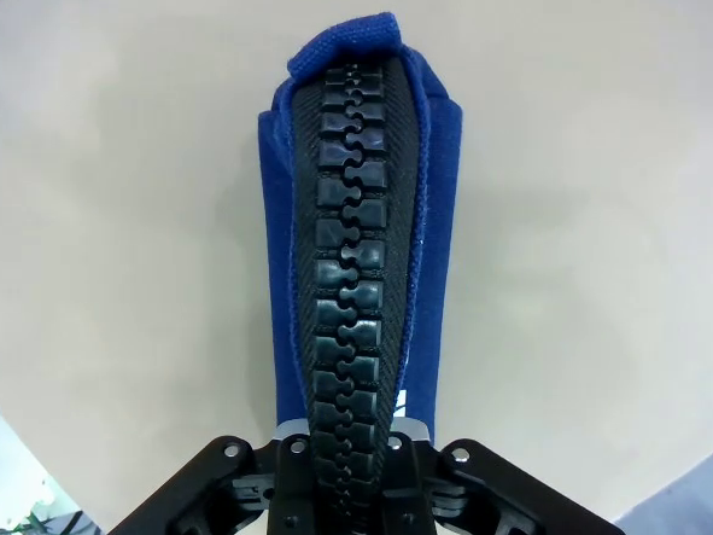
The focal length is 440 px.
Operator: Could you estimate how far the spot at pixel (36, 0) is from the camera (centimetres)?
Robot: 15.0
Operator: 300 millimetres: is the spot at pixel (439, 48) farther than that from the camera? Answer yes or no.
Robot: no
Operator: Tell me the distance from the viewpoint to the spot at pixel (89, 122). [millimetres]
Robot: 170
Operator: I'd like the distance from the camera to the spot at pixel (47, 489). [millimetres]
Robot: 396
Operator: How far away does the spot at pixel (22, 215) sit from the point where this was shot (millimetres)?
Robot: 185
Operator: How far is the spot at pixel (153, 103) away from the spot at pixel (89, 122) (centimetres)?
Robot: 3.6
